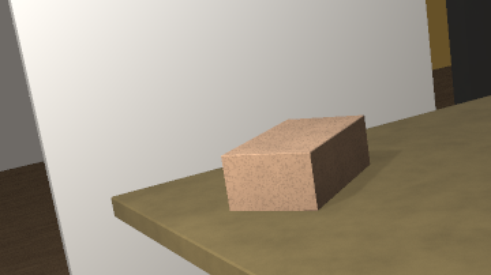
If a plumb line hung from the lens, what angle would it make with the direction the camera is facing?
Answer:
79°
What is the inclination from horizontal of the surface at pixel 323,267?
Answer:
0°
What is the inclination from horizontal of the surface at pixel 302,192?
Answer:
90°
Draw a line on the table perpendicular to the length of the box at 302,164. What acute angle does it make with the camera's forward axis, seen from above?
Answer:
63°
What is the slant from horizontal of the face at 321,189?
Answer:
89°
